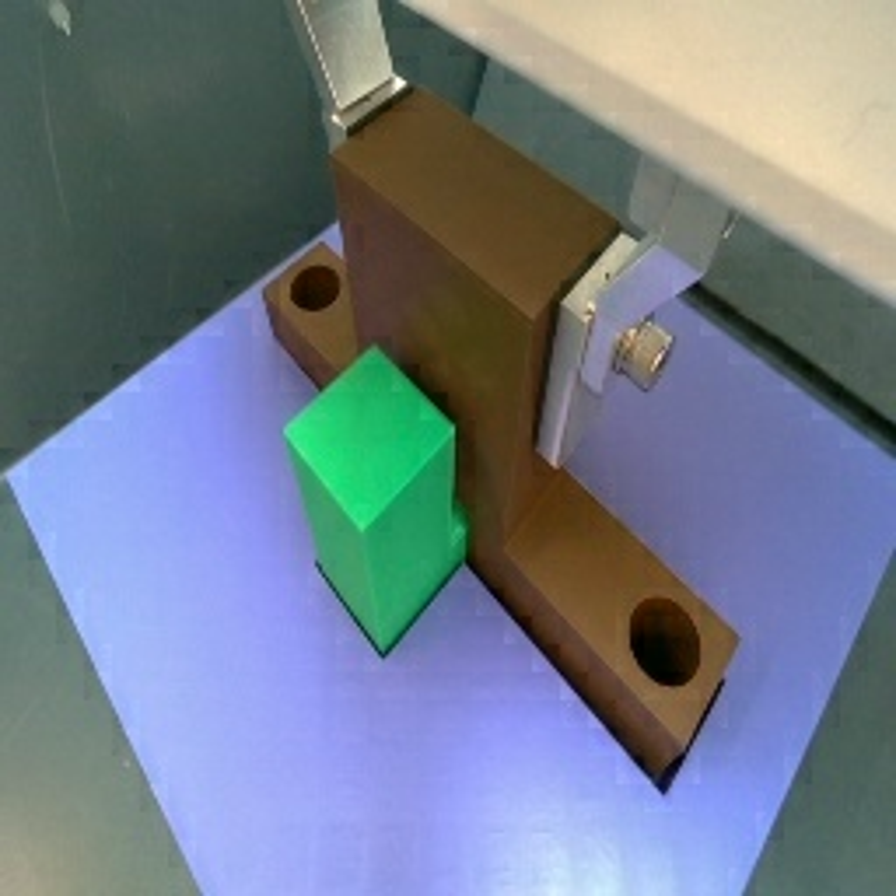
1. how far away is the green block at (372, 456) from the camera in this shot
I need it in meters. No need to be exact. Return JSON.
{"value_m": 0.13}
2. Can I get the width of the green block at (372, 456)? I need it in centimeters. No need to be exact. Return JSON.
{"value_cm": 6}
